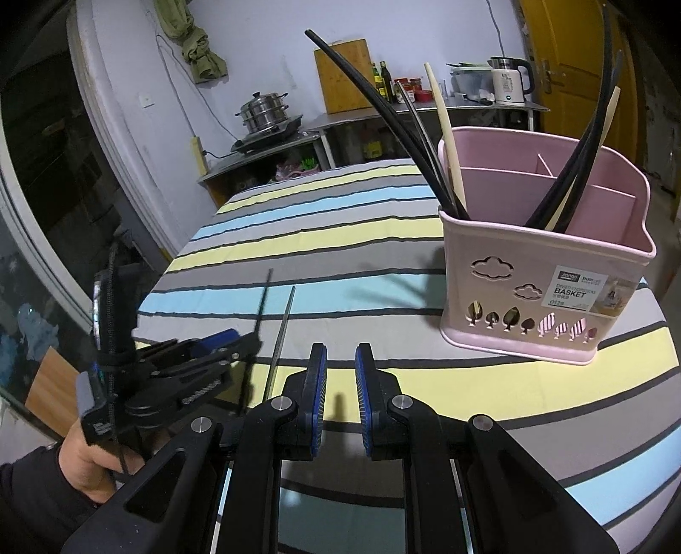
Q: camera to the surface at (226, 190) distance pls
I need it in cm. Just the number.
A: 140.9
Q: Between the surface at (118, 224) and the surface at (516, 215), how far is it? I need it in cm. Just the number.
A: 300.0
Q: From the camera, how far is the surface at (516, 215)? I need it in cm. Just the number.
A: 13.5
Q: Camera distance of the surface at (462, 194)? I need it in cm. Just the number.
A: 14.2
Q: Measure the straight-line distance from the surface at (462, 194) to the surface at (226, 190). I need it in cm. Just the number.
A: 156.3
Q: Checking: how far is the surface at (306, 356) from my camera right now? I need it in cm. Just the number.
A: 22.1
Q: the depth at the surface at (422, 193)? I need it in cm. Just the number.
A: 36.7
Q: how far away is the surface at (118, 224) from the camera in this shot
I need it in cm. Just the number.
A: 190.5
